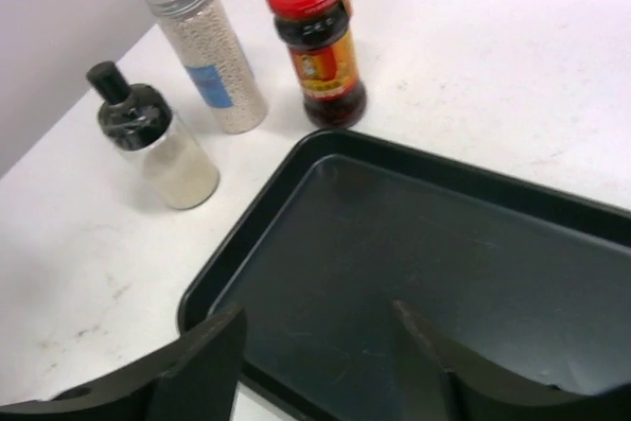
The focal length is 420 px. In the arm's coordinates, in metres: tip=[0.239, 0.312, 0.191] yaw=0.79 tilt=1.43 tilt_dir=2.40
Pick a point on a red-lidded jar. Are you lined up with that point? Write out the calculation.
Red-lidded jar: at (313, 27)
Where the gripper would land, going straight down: (380, 410)
Offset right in the image ≈ -0.019 m
Offset up in the image ≈ 0.269 m
Image right, in the arm's axes = (cos(yaw), sin(yaw)) = (cos(0.79), sin(0.79)) = (0.704, 0.710)
Image up, in the arm's axes = (-sin(yaw), cos(yaw)) = (-0.710, 0.704)
Move = offset right × image right + offset up × image up = -0.019 × (0.704, 0.710) + 0.269 × (-0.710, 0.704) = (-0.204, 0.176) m
Goal = tip + move = (0.239, 0.312) + (-0.204, 0.176) = (0.035, 0.488) m
Distance to move = √((-0.204)² + 0.176²) = 0.269 m
Lined up (within 0.02 m)? 0.269 ≥ 0.02, so no
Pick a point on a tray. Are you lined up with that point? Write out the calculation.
Tray: at (546, 280)
Where the gripper would land, going straight down: (380, 410)
Offset right in the image ≈ 0.130 m
Offset up in the image ≈ 0.085 m
Image right, in the arm's axes = (cos(yaw), sin(yaw)) = (cos(0.79), sin(0.79)) = (0.704, 0.710)
Image up, in the arm's axes = (-sin(yaw), cos(yaw)) = (-0.710, 0.704)
Move = offset right × image right + offset up × image up = 0.130 × (0.704, 0.710) + 0.085 × (-0.710, 0.704) = (0.031, 0.152) m
Goal = tip + move = (0.239, 0.312) + (0.031, 0.152) = (0.270, 0.464) m
Distance to move = √(0.031² + 0.152²) = 0.155 m
Lined up (within 0.02 m)? 0.155 ≥ 0.02, so no
